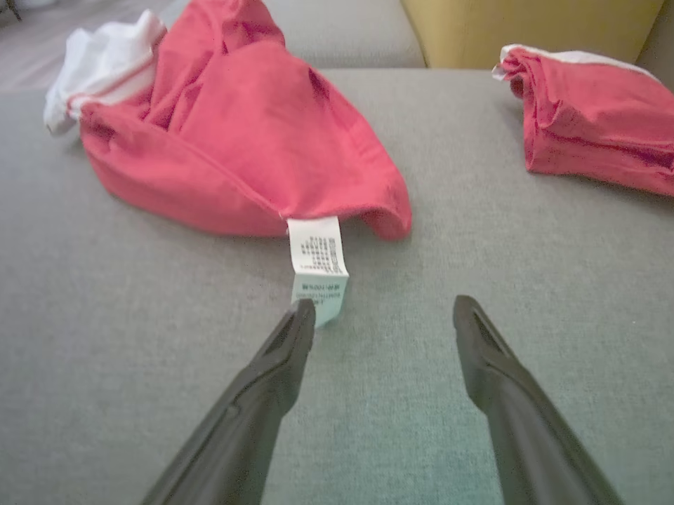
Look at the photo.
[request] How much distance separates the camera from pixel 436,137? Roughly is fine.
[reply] 11 inches.
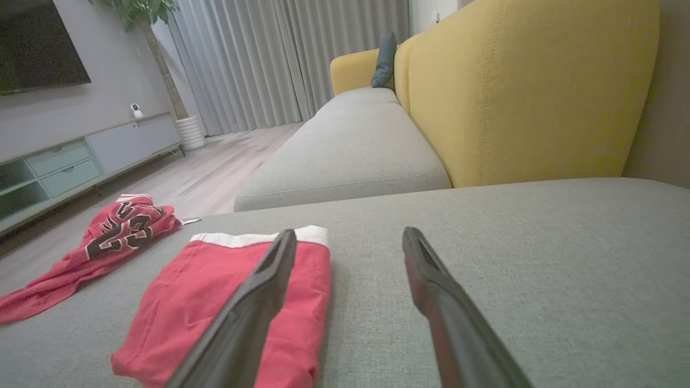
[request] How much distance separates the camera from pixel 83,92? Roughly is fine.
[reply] 87 inches.
